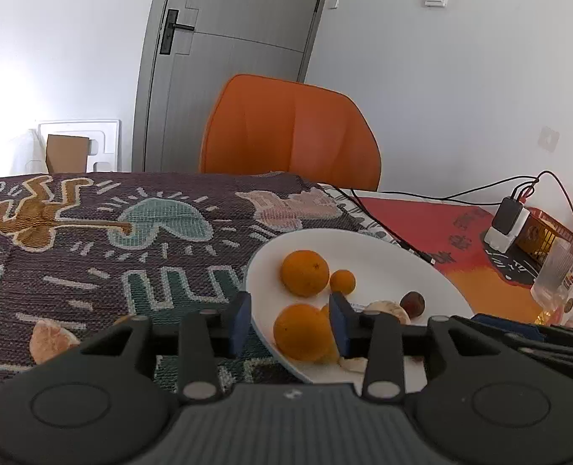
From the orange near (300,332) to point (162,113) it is 1555 mm.
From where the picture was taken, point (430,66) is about 878 mm away.
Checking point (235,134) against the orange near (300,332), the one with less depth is the orange near (300,332).
